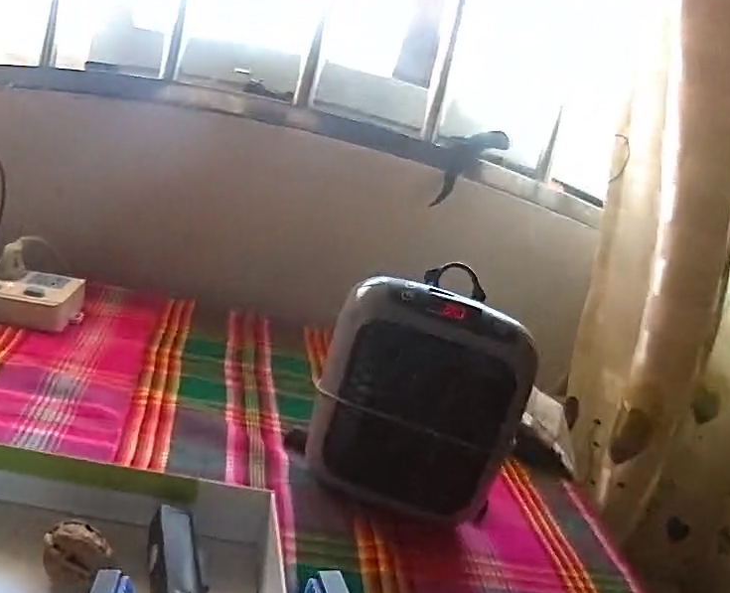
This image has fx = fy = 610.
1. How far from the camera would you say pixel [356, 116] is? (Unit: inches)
25.0 inches
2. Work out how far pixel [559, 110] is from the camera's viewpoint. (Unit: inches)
26.0 inches
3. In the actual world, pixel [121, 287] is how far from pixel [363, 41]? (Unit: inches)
15.3 inches
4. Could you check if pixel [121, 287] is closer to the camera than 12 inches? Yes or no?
no
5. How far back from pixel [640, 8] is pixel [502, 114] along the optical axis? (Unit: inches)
5.3 inches
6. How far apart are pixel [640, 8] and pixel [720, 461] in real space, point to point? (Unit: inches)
22.7 inches
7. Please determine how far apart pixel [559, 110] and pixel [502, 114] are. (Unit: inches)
2.8 inches
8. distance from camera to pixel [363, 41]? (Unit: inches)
26.2 inches
